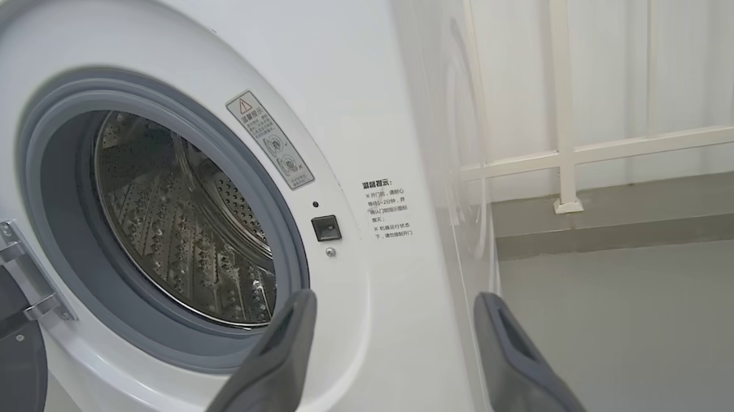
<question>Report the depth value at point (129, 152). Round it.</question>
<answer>57 centimetres</answer>
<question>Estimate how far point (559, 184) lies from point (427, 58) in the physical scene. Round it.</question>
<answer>91 centimetres</answer>
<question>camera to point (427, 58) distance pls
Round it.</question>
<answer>29 centimetres</answer>
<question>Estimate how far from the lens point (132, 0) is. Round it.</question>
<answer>30 centimetres</answer>
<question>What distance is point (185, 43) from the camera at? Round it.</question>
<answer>30 centimetres</answer>
